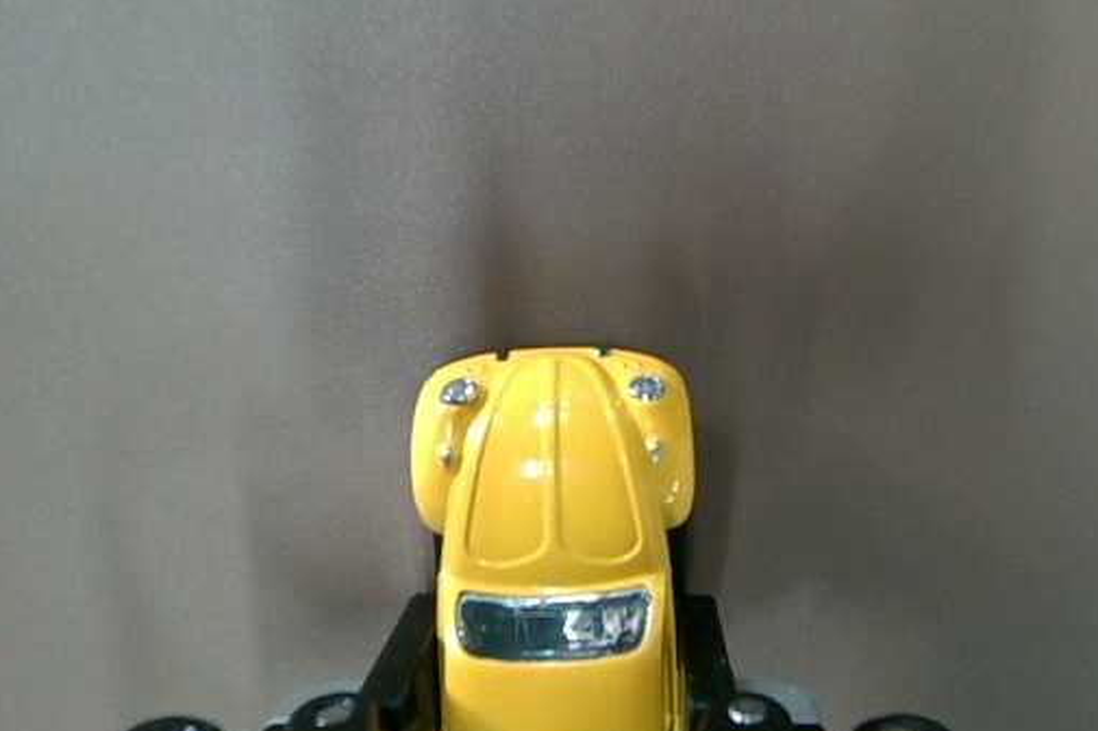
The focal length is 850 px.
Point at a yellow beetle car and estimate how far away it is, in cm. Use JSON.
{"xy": [551, 451], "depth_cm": 13.1}
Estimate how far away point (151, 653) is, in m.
0.157
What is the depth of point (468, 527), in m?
0.129
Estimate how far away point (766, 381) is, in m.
0.157
